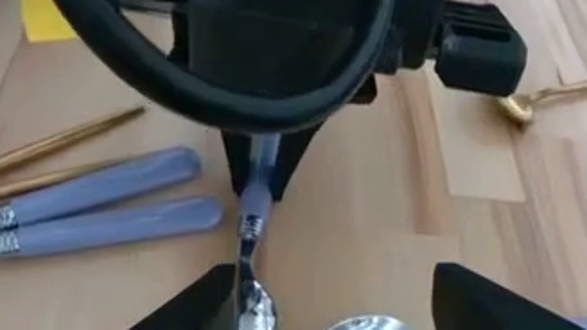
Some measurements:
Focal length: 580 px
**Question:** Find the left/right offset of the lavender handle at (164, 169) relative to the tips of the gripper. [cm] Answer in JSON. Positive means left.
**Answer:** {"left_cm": 7.0}

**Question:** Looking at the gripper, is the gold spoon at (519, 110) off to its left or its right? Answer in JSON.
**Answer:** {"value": "right"}

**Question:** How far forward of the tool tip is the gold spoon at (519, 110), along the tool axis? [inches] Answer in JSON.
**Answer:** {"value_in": 8.8}

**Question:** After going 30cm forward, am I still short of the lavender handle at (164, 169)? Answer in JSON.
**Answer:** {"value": false}

